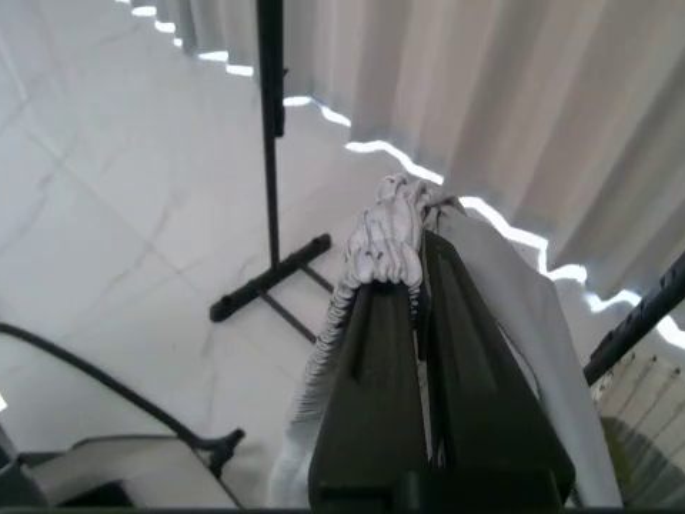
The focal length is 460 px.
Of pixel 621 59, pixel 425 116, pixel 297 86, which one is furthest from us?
pixel 297 86

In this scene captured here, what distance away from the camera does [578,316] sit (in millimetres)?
1265

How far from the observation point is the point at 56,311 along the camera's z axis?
3.847ft

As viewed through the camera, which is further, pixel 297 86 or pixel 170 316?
pixel 297 86

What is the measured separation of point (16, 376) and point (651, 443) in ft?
4.16

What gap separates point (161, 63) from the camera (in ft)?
6.59

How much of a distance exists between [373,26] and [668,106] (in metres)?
0.86

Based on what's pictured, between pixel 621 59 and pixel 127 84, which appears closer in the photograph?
pixel 621 59

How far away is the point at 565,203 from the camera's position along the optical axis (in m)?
1.31

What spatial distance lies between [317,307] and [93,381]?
53.5cm

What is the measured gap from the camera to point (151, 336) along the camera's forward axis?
1.14m

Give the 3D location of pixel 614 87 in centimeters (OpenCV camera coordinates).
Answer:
(65.5, -40.8, 107.0)

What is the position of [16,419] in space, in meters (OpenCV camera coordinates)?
(-0.672, 0.335, 0.986)

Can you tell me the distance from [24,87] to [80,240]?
0.91 metres

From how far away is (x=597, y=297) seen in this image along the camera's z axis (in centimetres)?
130.3

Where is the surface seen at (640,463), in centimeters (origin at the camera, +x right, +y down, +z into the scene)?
(51.0, 35.4, 75.5)

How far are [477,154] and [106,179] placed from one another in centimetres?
117.1

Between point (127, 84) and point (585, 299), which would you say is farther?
point (127, 84)

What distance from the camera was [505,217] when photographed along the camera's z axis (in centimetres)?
146.4

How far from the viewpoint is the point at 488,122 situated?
1.34m

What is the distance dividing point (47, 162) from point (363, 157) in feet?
3.40

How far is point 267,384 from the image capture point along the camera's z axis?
1.07 meters

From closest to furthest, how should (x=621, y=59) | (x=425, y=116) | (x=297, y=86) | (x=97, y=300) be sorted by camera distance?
1. (x=621, y=59)
2. (x=97, y=300)
3. (x=425, y=116)
4. (x=297, y=86)
